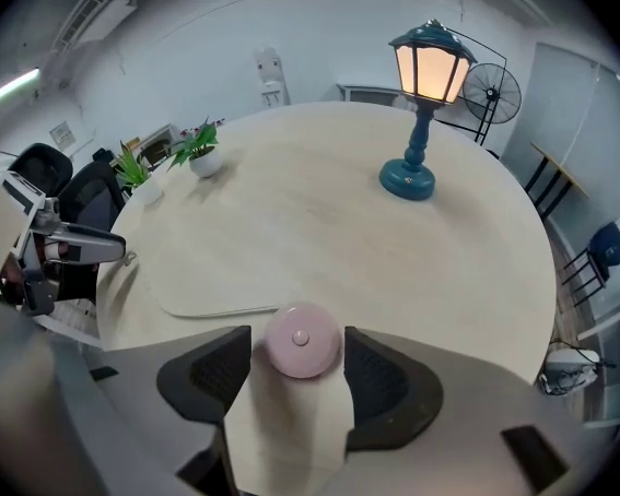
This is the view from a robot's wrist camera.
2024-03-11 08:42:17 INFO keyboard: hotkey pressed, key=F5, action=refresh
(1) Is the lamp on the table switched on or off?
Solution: The lamp is switched on and glowing.
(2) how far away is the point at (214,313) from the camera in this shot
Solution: About 12.6 cm
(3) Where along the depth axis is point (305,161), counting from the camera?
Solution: About 25.6 cm
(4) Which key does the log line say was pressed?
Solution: The log line says the key pressed was F5.
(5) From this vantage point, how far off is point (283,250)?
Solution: About 15.8 cm
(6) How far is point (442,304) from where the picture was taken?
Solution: About 11.3 cm
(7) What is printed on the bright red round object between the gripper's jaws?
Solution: The round object between the jaws is pale pink, not bright red, and no printing can be seen on it.
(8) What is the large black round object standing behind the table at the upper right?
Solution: A fan
